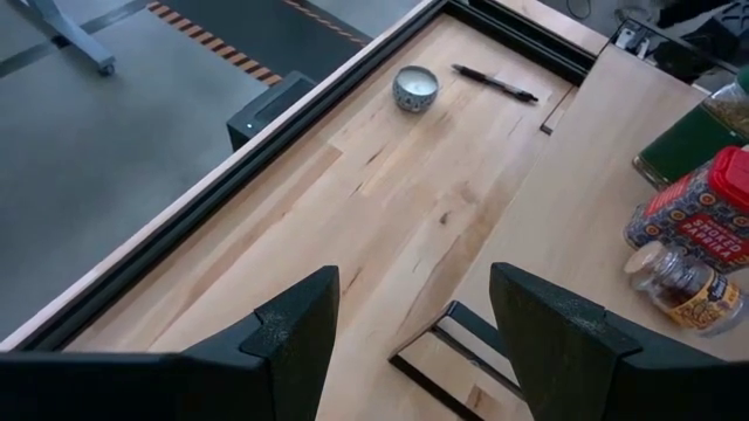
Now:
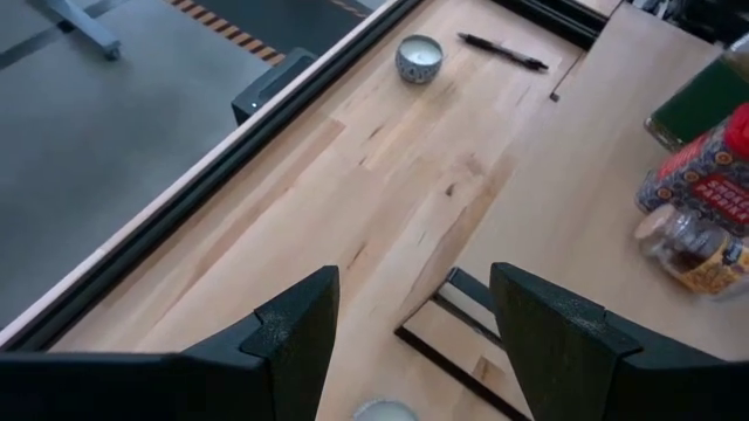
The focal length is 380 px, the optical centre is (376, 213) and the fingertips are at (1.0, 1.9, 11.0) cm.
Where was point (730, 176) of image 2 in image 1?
[714, 216]
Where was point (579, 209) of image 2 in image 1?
[572, 243]
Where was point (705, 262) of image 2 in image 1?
[692, 298]
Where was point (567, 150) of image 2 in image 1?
[559, 184]
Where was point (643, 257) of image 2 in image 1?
[633, 292]
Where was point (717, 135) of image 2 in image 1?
[701, 176]
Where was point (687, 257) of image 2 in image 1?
[676, 293]
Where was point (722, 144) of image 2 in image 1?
[706, 186]
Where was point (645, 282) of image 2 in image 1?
[635, 315]
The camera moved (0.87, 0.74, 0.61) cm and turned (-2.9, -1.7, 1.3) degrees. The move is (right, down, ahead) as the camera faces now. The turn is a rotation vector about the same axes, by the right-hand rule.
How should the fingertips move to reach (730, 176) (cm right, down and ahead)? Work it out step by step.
Match in image 1: (714, 216)
Lens distortion: small
Corrected for the turn = (714, 216) rotated by (2.9, 1.7, -1.3) degrees = (735, 189)
Disparity in y = 189 - 176 = 13 px
Pixels from centre = 189 - 213 = -24 px
Depth = (focal length * move down - pixels from centre * move ahead) / disparity = (380 * 0.74 - (-24) * 0.61) / 13 = (281.2 - (-14.64)) / 13 = 295.84 / 13 = 22.8 cm
Right of the camera: about 21.5 cm
Down from the camera: about -2.3 cm
Offset = (right, down, depth) - fingertips = (21.5, -2.3, 22.8) - (1.0, 1.9, 11.0) = (20.5, -4.2, 11.8) cm
Would the fingertips close on that exact spot? no
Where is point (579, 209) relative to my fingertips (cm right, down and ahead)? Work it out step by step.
Match in image 1: (572, 243)
Lens distortion: small
Corrected for the turn = (572, 243) rotated by (2.9, 1.7, -1.3) degrees = (586, 219)
Disparity in y = 219 - 209 = 10 px
Pixels from centre = 219 - 213 = 6 px
Depth = (focal length * move down - pixels from centre * move ahead) / disparity = (380 * 0.74 - 6 * 0.61) / 10 = (281.2 - 3.66) / 10 = 277.54 / 10 = 27.8 cm
Right of the camera = (x - centre x) * depth / focal length = (579 - 376) * 27.8 / 380 = 14.9 cm
Down from the camera = (y - centre y) * depth / focal length = (209 - 213) * 27.8 / 380 = -0.3 cm
Offset = (right, down, depth) - fingertips = (14.9, -0.3, 27.8) - (1.0, 1.9, 11.0) = (13.9, -2.2, 16.8) cm
Would the fingertips close on that exact spot? no
